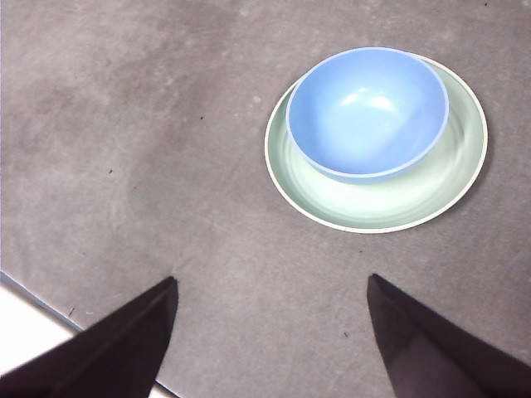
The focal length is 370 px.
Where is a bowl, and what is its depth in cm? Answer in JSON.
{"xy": [367, 112], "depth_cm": 38.5}
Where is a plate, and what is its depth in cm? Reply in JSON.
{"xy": [390, 200], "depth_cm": 33.9}
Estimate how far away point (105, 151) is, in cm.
44.9
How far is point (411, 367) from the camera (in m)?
0.092
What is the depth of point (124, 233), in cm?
39.4
